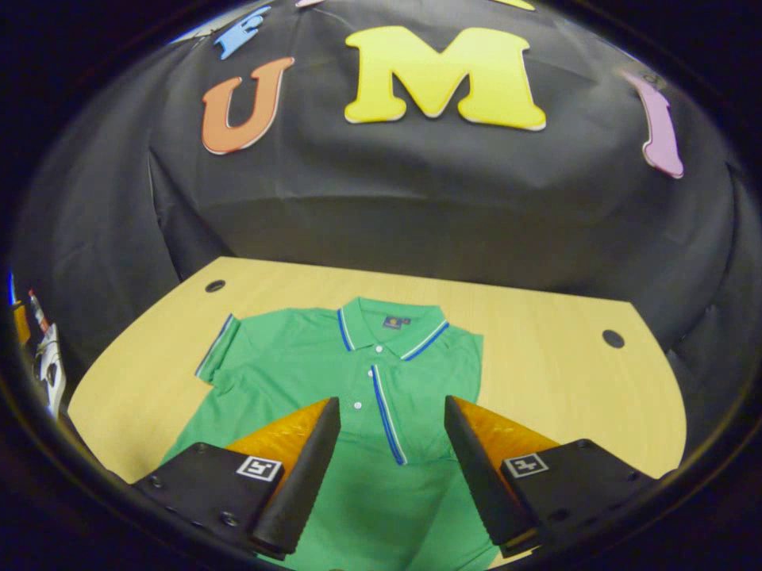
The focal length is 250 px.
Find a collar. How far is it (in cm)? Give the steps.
Pixel: (409, 343)
Edge pixels: (339, 324), (438, 335)
Size in the image = √((438 - 339)² + (335 - 324)²) = 100 px
True size ≈ 15.7 cm
Distance = focal length · true size / size in the image = 250 · 15.7 / 100 = 39.2 cm
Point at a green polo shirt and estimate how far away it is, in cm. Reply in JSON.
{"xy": [377, 354], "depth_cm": 34.4}
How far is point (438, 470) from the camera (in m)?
0.188
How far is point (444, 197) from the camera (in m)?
0.416
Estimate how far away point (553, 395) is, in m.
0.263
